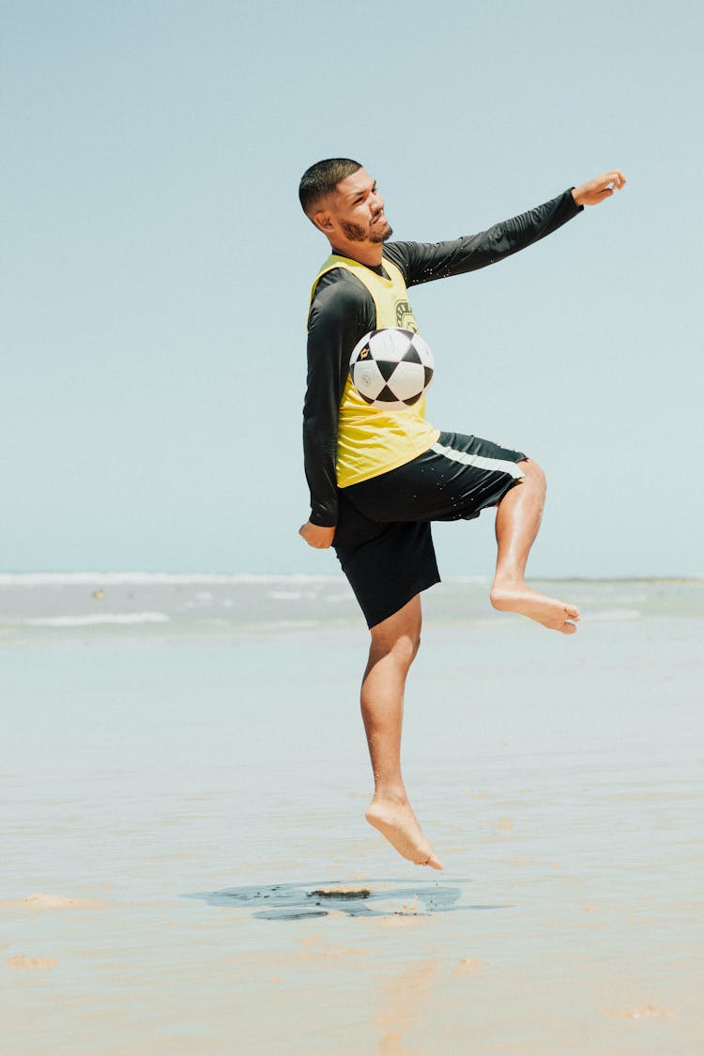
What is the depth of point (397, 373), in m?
3.814
